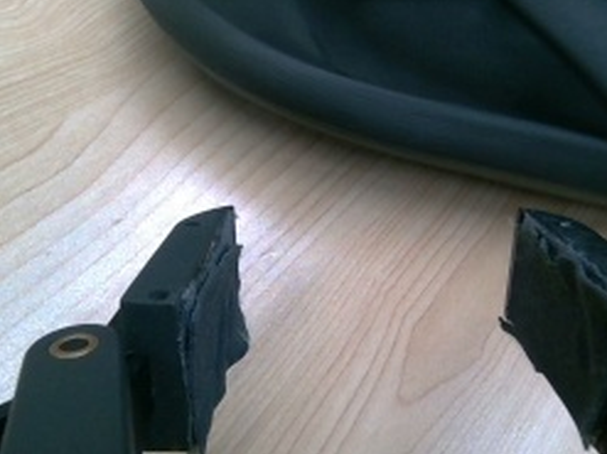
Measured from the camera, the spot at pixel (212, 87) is 18.5 centimetres away.
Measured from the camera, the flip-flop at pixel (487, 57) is 19.0 centimetres away.
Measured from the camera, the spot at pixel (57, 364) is 6.7 centimetres away.
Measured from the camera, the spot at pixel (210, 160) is 17.1 centimetres away.
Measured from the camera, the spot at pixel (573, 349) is 8.2 centimetres away.
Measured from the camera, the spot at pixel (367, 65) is 18.3 centimetres away.
